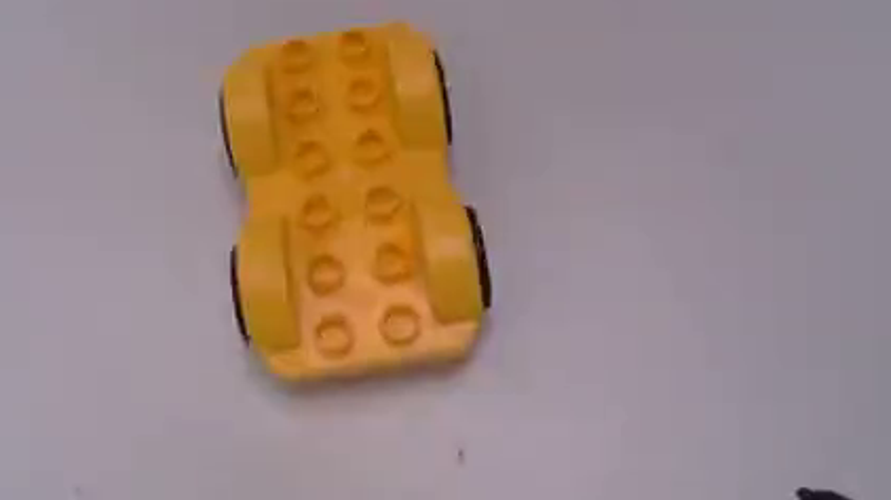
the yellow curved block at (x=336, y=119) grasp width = 5.1 centimetres
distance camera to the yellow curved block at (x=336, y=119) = 21.8 centimetres
